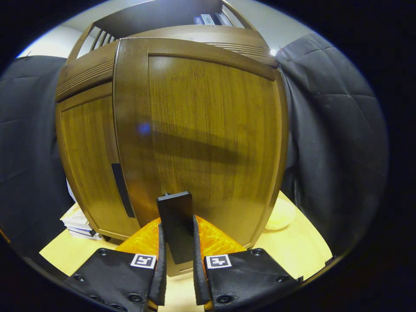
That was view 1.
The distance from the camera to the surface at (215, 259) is 6.1 centimeters.
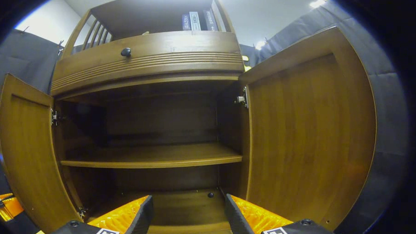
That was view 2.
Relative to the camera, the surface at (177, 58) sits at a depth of 31.7 centimeters.
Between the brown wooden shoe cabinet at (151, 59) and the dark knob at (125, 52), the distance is 6.9 centimeters.
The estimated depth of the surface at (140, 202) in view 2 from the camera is 10.4 centimeters.
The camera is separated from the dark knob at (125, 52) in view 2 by 28.0 centimeters.
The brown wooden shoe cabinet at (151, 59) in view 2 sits 30.4 centimeters from the camera.
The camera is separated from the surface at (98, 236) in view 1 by 35.3 centimeters.
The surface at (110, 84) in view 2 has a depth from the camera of 28.8 centimeters.
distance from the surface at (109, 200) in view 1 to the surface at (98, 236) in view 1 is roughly 33.4 centimeters
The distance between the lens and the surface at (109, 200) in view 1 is 27.2 centimeters.
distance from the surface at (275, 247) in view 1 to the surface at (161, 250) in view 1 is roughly 54.4 centimeters
